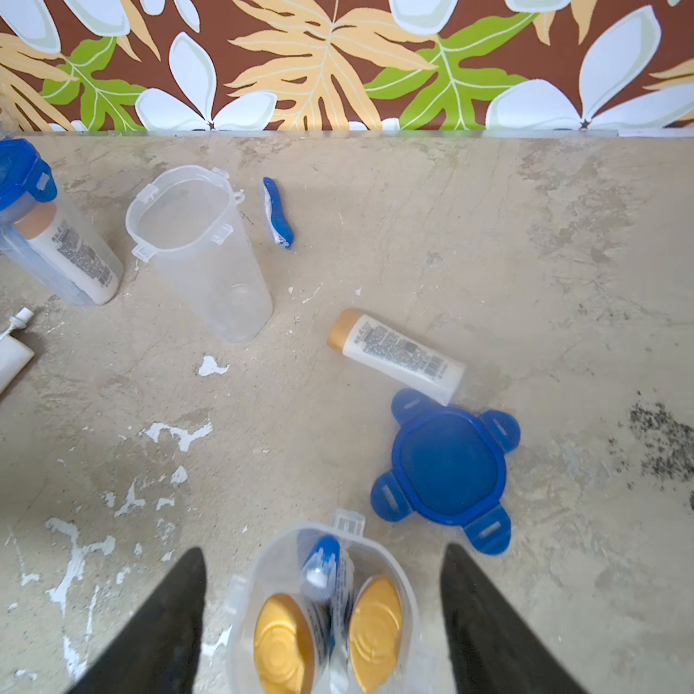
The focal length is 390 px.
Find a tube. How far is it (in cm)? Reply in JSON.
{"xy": [363, 338], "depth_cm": 34.5}
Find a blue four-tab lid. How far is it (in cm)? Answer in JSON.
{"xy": [444, 480], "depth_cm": 30.2}
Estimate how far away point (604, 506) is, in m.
0.286
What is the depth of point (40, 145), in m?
0.604
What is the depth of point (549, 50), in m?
0.424
